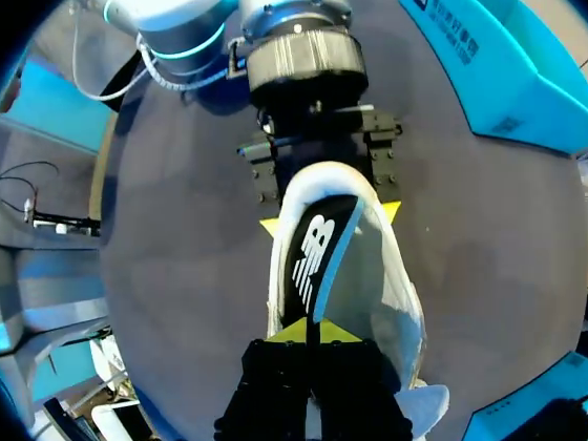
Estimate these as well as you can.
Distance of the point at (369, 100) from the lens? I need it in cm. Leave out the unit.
23.2
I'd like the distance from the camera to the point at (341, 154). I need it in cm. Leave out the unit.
23.1
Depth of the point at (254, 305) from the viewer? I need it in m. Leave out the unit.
0.233
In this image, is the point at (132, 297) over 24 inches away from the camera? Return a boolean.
false
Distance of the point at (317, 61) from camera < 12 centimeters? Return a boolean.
true
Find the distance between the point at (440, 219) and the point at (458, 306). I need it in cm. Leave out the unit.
10.2
